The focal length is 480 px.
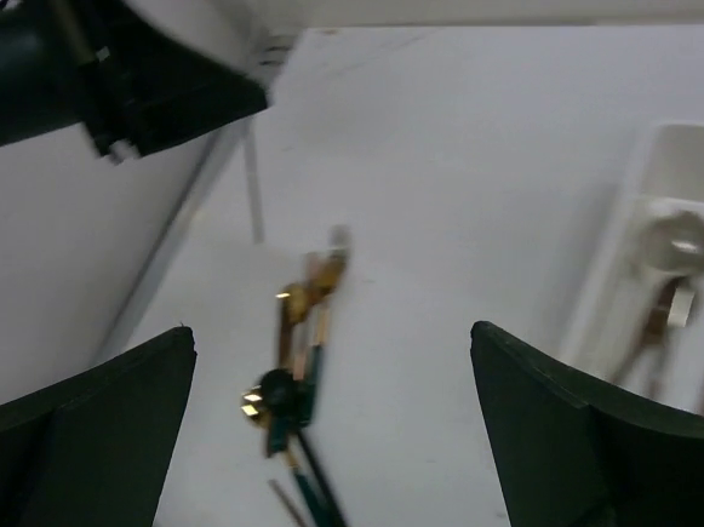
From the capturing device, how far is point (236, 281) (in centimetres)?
61.0

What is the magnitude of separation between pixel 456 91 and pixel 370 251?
21.7cm

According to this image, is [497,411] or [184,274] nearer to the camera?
[497,411]

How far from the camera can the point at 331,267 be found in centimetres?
53.7

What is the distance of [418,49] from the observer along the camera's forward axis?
62.1 centimetres

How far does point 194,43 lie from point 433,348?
631 millimetres

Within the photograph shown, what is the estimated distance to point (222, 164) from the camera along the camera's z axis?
738 mm

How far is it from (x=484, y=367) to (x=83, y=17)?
22.5 cm

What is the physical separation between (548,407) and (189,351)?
0.333ft

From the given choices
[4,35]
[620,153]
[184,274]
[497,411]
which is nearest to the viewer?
[497,411]

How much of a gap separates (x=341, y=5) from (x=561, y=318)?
20.83 inches

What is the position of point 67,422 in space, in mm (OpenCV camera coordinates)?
(-49, 28, 81)

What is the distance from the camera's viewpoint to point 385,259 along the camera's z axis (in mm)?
518

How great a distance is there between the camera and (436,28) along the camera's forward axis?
2.037ft

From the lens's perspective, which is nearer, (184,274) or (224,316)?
(224,316)

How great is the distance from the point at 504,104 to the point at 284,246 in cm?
30.2

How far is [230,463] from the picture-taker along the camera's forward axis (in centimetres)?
51.0

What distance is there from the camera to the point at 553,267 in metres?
0.433

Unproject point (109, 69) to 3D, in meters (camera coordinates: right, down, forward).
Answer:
(-0.115, -0.092, 0.225)

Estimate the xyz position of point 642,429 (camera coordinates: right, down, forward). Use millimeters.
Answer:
(40, 23, 65)

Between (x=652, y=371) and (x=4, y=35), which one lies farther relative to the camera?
(x=652, y=371)

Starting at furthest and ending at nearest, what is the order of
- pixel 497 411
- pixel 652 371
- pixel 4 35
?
pixel 652 371 > pixel 4 35 > pixel 497 411

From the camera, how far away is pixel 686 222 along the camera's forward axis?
0.364 m
